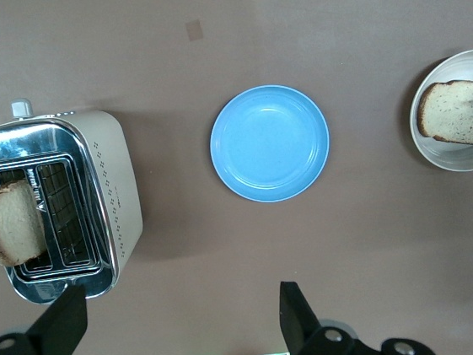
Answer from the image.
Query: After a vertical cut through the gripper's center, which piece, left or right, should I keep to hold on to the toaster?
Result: left
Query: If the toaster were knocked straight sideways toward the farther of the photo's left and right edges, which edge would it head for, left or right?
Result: right
